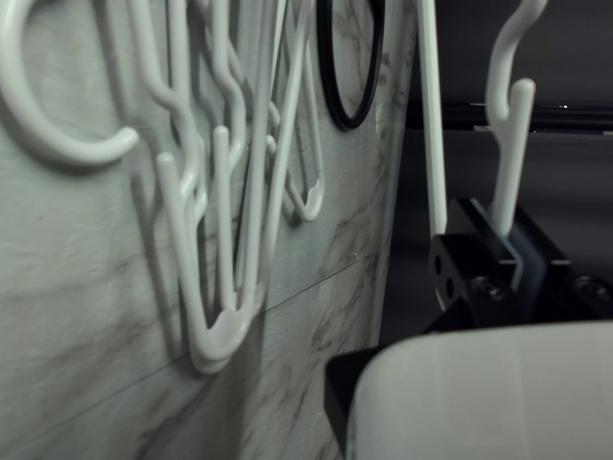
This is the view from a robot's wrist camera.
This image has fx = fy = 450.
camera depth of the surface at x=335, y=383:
96 mm
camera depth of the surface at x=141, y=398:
159 mm
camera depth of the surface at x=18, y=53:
100 mm
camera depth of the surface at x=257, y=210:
212 mm
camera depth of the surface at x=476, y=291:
111 mm
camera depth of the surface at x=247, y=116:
209 mm
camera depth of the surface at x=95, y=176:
127 mm
